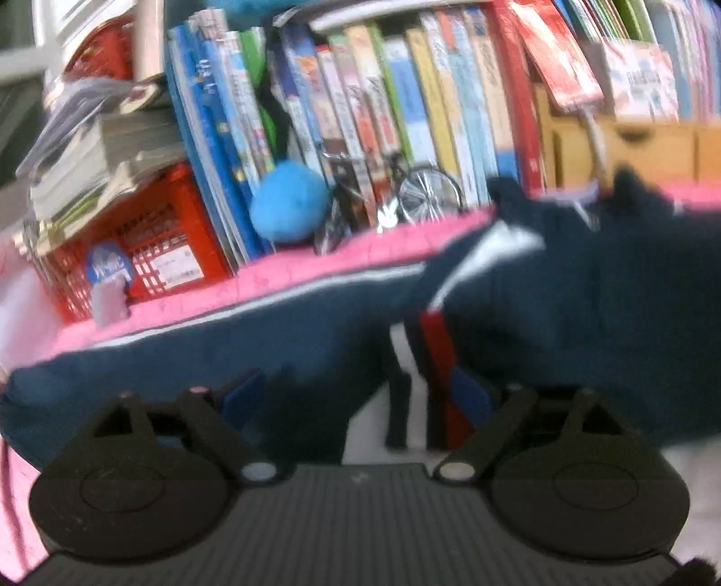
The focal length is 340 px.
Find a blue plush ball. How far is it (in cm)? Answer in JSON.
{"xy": [291, 202], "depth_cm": 28.0}
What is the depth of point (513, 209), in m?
0.233
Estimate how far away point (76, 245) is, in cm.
32.5
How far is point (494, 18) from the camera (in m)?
0.226
